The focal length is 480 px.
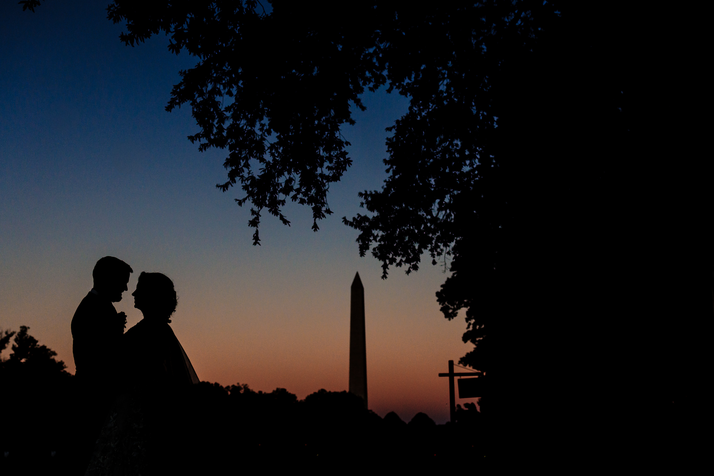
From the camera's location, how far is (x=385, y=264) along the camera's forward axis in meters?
11.3

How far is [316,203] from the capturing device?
9469mm

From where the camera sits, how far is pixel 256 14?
22.9ft

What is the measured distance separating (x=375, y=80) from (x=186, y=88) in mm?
3480

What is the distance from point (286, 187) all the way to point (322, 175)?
767mm

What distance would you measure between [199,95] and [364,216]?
484cm

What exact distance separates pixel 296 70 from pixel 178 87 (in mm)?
2011

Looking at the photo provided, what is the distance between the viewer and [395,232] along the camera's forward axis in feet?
36.8

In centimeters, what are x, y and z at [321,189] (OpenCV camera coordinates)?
(-70, -95, 948)

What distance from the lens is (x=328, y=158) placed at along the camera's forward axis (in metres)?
9.40

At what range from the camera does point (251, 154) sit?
9.08 metres

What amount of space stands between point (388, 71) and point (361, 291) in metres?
21.8

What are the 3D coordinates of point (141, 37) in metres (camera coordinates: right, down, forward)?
(-2.87, -2.67, 6.38)

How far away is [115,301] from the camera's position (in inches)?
127

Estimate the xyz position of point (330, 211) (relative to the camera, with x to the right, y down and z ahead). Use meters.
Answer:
(-0.53, -0.52, 9.56)

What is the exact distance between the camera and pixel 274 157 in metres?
9.17

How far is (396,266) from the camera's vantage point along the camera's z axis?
1140 centimetres
